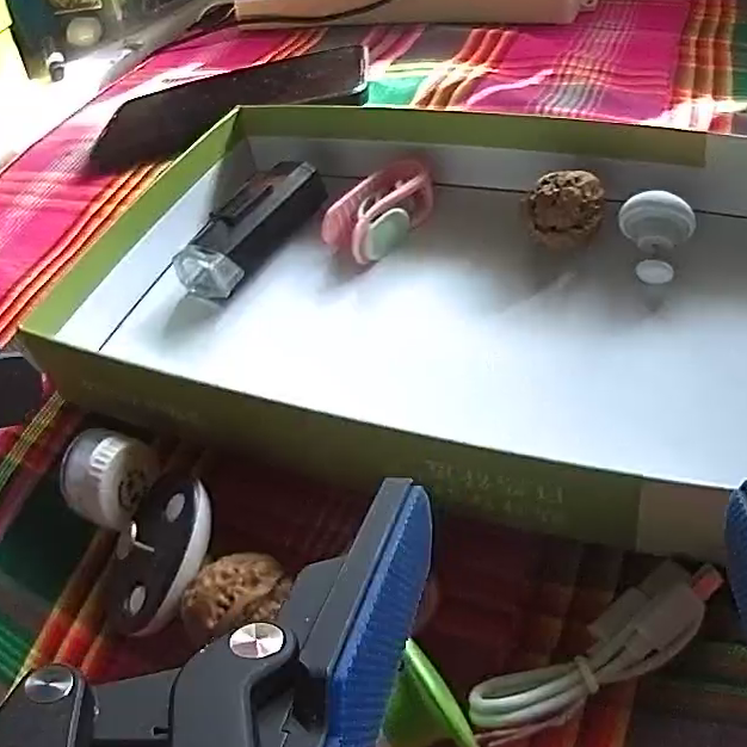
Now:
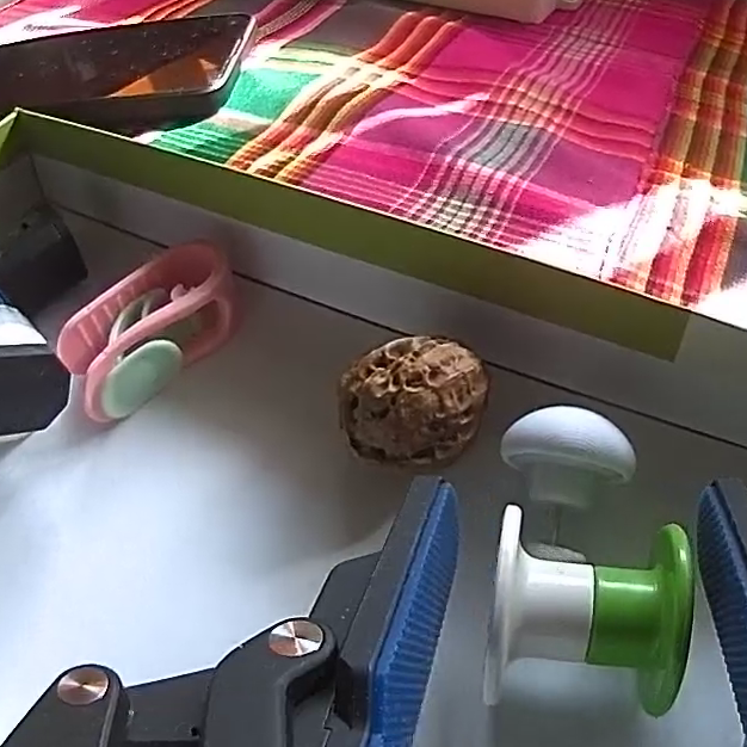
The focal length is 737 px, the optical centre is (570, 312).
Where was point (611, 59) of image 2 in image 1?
[628, 37]
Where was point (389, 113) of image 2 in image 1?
[488, 90]
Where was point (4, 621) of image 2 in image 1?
[315, 379]
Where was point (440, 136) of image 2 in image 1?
[528, 97]
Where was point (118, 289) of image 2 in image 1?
[355, 191]
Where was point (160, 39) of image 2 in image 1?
[300, 68]
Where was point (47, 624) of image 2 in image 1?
[350, 372]
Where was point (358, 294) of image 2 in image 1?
[512, 172]
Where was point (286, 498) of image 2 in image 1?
[495, 278]
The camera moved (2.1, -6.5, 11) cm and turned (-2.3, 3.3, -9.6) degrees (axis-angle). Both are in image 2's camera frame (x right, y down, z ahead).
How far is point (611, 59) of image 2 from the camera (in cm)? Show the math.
In image 1: (628, 37)
Lens distortion: too large to triangulate
Depth ≈ 30.0 cm
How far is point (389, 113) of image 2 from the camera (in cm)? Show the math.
In image 1: (488, 90)
Lens distortion: too large to triangulate
Depth ≈ 24.0 cm
